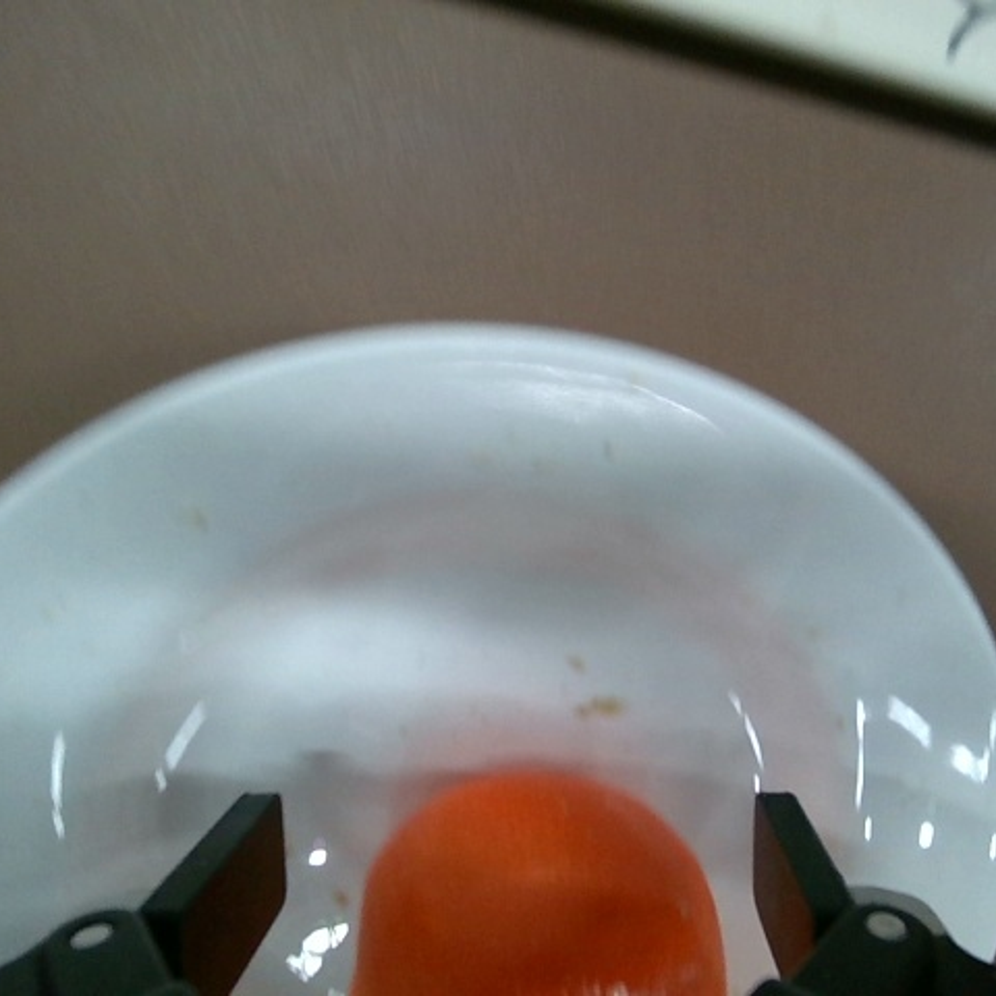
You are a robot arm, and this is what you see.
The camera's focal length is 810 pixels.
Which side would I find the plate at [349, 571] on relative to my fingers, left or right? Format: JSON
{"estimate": "left"}
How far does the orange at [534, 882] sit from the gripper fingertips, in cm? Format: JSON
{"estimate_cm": 2}
